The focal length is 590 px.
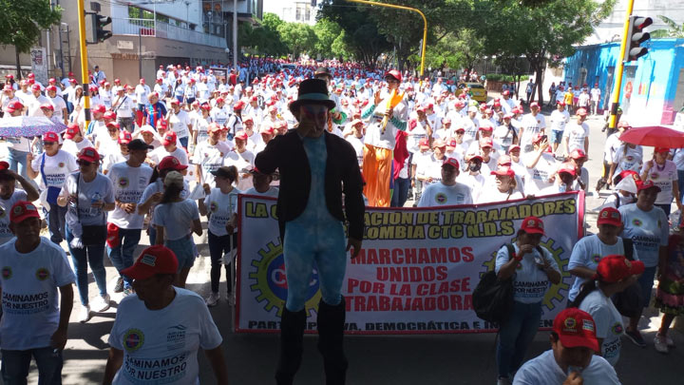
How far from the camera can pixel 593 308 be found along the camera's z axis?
162 inches

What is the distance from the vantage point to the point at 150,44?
36781 millimetres

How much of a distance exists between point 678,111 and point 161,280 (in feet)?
102

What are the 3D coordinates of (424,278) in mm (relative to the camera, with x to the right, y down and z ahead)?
(809, 842, 5828)

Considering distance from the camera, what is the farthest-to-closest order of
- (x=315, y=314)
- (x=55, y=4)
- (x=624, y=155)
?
(x=55, y=4), (x=624, y=155), (x=315, y=314)

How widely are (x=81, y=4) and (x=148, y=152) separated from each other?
156 inches

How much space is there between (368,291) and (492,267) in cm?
123

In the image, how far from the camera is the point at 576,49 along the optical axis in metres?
43.3

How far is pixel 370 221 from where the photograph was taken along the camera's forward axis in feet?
19.1

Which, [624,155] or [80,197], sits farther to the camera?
[624,155]

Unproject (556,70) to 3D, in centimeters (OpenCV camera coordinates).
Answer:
(1887, -1071, 5216)

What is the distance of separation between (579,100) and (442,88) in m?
10.3

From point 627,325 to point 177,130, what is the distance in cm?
980

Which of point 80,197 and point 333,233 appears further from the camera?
point 80,197

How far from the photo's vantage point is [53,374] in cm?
416

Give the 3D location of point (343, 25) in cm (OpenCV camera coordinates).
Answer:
(15, -1707, 6044)

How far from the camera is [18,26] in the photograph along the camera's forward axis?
2472cm

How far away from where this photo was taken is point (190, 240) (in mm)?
6031

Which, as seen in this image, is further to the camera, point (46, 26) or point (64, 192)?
point (46, 26)

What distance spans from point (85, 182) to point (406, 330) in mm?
3683

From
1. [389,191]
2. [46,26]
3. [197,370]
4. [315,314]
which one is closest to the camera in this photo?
[197,370]

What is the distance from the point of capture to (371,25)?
57.2 metres

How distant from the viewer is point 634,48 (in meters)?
11.0
